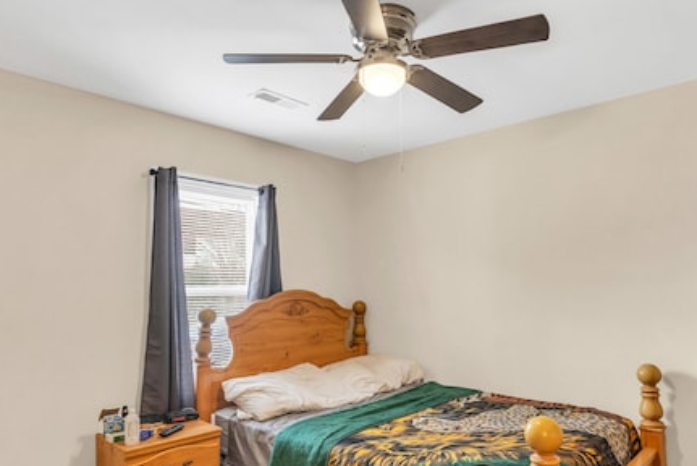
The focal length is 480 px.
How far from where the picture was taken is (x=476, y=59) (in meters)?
2.48

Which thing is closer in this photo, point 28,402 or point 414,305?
point 28,402

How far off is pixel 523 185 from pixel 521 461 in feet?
6.52

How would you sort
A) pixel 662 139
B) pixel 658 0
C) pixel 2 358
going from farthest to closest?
pixel 662 139
pixel 2 358
pixel 658 0

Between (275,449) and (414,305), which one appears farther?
(414,305)

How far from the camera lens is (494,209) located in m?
3.50

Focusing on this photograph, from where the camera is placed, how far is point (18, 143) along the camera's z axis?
257 cm

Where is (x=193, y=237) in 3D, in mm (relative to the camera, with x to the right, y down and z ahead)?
(-1054, 37, 3298)

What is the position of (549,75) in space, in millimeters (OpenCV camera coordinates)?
(1074, -833, 2662)

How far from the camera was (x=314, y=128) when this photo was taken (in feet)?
11.4

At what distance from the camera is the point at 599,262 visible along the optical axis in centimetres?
298

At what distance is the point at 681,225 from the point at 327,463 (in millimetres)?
2327

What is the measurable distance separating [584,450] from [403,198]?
243 cm

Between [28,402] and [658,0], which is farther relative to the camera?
[28,402]

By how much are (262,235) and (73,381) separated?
1.52m

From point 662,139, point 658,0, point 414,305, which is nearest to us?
point 658,0

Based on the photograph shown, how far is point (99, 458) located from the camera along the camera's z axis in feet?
8.44

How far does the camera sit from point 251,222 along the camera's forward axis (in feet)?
12.0

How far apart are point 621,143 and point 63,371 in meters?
3.47

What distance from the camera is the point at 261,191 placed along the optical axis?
11.9 ft

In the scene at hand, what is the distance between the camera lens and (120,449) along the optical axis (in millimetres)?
2336

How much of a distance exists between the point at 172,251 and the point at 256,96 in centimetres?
105

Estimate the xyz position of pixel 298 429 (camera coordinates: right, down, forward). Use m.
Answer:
(-0.27, 1.06, 2.50)
